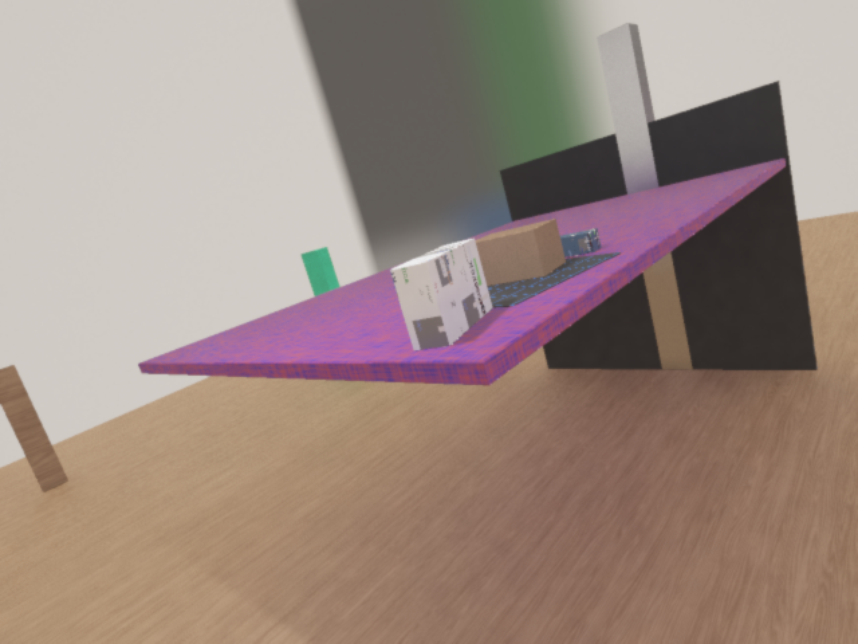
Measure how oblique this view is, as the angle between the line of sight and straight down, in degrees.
roughly 78°
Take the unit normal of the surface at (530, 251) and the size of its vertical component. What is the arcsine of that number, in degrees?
roughly 1°
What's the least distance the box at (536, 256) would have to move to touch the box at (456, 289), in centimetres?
roughly 16.4 centimetres
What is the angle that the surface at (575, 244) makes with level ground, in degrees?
roughly 90°
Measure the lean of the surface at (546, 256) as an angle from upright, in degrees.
roughly 1°
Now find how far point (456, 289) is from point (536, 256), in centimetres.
roughly 26.4 centimetres
